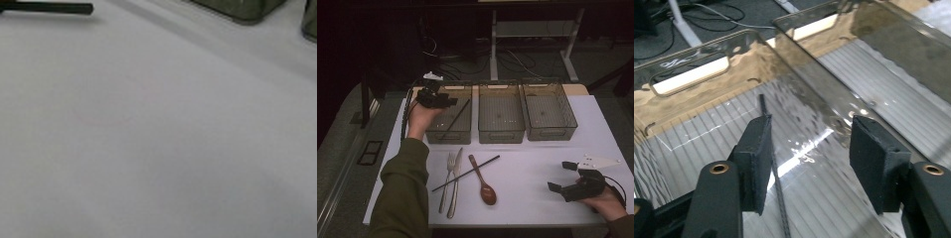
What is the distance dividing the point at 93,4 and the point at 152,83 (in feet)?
0.329

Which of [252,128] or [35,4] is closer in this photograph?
[252,128]

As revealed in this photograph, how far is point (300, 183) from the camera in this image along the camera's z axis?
154 mm

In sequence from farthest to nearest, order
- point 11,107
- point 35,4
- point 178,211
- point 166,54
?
point 35,4 → point 166,54 → point 11,107 → point 178,211

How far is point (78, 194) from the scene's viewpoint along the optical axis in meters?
0.157

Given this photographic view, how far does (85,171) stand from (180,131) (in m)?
0.048

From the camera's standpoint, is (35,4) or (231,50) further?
(35,4)

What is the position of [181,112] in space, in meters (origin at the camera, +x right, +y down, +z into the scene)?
(0.011, -0.003, 0.187)

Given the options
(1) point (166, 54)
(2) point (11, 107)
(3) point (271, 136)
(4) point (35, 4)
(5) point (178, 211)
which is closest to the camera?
(5) point (178, 211)

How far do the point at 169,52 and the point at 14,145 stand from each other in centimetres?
10.2

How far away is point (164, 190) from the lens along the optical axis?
0.511 ft

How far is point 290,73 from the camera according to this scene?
0.201m

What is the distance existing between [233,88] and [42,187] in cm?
10.6

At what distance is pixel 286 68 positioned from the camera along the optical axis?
0.204 metres

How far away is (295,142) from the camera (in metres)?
0.170

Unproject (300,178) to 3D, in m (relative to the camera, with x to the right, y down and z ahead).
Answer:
(0.056, 0.024, 0.156)

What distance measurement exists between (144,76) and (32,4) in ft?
0.363

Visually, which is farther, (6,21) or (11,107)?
(6,21)

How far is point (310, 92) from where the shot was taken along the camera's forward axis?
0.626ft

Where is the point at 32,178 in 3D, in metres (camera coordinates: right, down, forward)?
(-0.058, 0.027, 0.164)

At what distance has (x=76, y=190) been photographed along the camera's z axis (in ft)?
0.519

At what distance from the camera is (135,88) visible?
0.202m

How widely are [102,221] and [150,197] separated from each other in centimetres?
2.2
